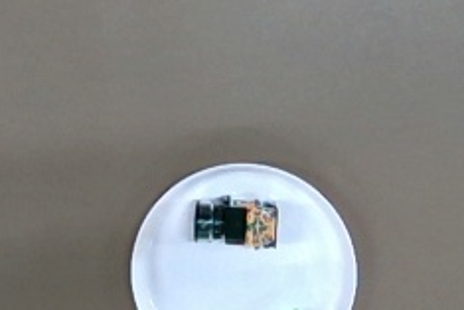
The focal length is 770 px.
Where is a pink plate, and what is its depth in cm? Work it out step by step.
Pixel: (166, 287)
Edge pixels: (131, 274), (356, 274)
Size in the image = 356 − 131 = 225 px
Actual size ≈ 18.6 cm
Distance = focal length × actual size ÷ size in the image = 770 × 18.6 ÷ 225 = 63.7 cm
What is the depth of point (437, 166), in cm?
62.7
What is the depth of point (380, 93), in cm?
62.6
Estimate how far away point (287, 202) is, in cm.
63.1
